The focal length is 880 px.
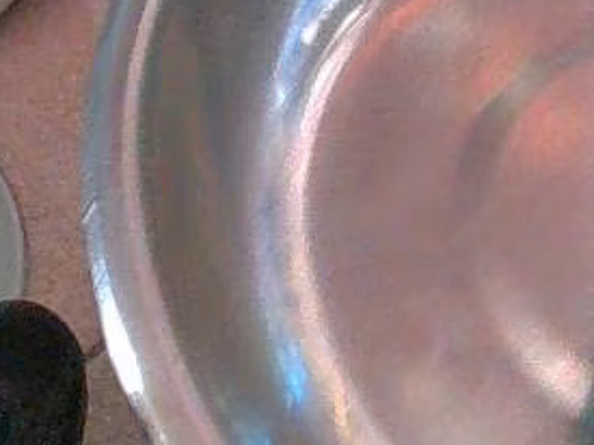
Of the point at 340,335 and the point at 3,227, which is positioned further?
the point at 3,227

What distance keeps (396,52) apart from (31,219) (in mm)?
64

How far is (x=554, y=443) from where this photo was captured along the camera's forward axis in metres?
0.108

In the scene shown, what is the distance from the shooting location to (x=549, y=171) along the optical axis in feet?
0.435

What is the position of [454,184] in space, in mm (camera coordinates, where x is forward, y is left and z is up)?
(130, -23, 5)

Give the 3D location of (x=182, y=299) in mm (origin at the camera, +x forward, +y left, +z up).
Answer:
(99, 13, -9)

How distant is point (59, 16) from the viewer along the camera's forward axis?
17.1 centimetres

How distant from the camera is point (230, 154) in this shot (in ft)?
0.384

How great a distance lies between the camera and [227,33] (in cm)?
11.8

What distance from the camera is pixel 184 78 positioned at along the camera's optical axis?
0.110 meters

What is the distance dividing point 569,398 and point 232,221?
0.050m

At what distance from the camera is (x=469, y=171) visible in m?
0.131

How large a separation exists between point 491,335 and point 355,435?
1.01 inches

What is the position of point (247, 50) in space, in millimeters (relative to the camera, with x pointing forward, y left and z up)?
(122, 7, 23)

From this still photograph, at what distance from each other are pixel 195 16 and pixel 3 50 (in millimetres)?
69

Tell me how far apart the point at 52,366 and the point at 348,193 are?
0.054 m

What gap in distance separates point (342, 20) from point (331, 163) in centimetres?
2.4

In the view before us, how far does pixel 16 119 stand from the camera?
0.155 m

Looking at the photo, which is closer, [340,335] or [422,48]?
[340,335]

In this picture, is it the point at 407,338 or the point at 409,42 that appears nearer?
the point at 407,338

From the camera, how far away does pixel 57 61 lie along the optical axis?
16.4 cm
